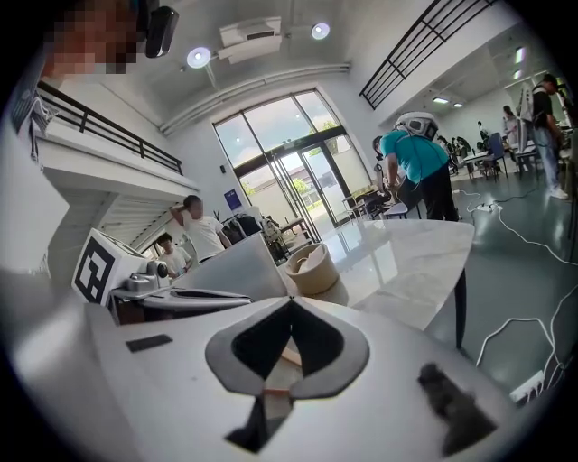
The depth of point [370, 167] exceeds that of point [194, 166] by fifty-seven centimetres.
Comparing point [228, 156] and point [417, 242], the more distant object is point [228, 156].
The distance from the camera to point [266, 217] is three hundred eighteen centimetres.
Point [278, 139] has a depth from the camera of three hundred forty-six centimetres.
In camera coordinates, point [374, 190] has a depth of three hundred twelve centimetres.
